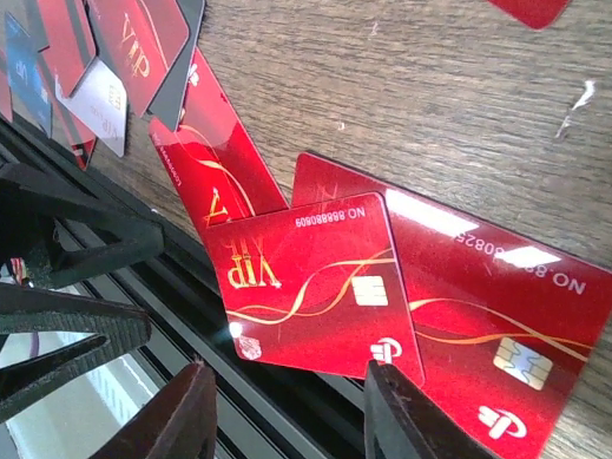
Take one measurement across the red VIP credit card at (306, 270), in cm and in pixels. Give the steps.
Actual size ≈ 5.4 cm
Endpoints: (293, 209), (328, 373)
Size in pixels = √((328 - 293)² + (373 - 209)²) = 168 px
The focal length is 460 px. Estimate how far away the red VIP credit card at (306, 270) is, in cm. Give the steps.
Distance from the camera = focal length × actual size / size in pixels = 460 × 5.4 / 168 = 14.8 cm
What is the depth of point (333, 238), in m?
0.135
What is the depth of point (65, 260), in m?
0.234
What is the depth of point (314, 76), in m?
0.128
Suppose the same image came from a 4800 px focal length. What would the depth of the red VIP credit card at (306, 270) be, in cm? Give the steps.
Distance from the camera = focal length × actual size / size in pixels = 4800 × 5.4 / 168 = 154.3 cm
